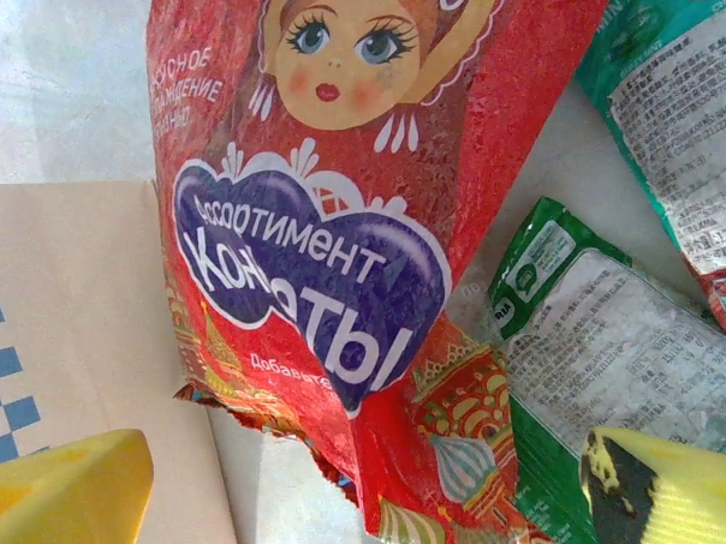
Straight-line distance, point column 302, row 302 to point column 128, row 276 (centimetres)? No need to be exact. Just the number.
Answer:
18
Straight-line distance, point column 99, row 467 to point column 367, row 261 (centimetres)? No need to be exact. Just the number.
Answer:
7
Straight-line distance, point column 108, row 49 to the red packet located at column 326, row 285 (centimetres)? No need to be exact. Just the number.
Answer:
28
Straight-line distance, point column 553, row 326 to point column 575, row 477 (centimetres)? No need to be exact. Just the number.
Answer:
5
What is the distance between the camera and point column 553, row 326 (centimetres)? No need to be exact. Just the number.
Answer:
16
